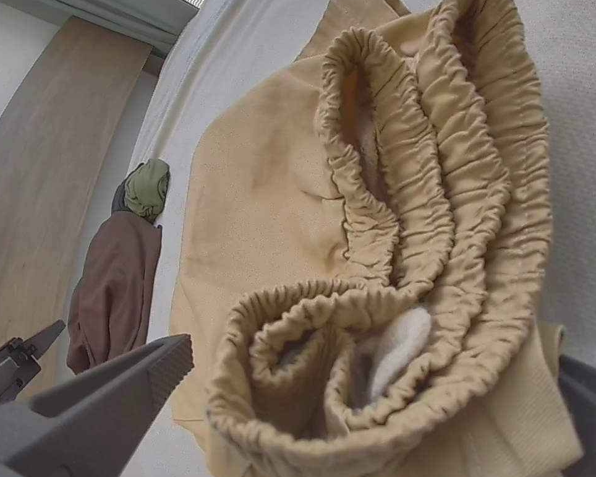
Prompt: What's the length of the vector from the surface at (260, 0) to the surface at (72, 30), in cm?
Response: Straight line: 118.1 cm.

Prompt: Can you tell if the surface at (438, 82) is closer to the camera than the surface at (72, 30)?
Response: yes

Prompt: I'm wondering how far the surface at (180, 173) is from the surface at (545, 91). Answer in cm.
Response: The distance is about 43.9 cm.

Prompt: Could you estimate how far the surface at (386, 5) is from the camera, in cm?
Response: Looks like 12.9 cm.

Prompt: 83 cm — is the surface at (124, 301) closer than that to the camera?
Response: yes

